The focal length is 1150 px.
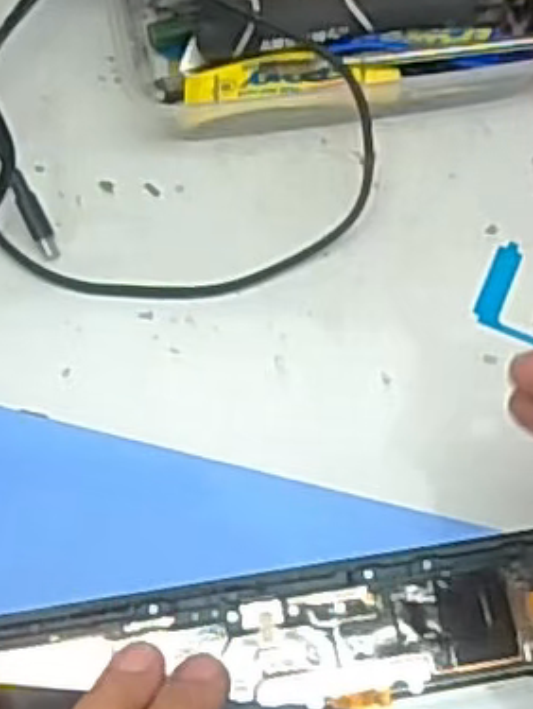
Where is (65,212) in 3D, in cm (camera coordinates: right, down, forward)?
(-7.3, -5.1, 41.2)

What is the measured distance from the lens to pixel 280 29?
1.307 ft

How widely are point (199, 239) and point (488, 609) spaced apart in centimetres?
16.4

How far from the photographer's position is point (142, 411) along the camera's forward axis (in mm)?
386

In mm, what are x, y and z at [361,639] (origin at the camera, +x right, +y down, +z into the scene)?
(29, 86, 344)

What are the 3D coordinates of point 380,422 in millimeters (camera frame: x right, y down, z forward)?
(38, 23, 388)

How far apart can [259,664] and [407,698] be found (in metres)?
0.04

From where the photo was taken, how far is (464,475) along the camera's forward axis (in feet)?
1.24

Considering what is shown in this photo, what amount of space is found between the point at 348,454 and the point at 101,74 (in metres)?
0.17

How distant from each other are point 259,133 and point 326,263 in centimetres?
5.6

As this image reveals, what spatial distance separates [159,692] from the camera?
1.003ft

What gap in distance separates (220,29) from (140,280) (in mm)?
95

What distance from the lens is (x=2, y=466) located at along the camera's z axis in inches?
14.60

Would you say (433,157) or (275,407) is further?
(433,157)

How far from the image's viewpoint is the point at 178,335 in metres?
0.40

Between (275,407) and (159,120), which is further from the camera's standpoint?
(159,120)

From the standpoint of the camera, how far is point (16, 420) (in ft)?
1.24

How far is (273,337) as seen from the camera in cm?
40.0

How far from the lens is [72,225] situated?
16.16 inches

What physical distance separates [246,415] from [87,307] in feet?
0.22
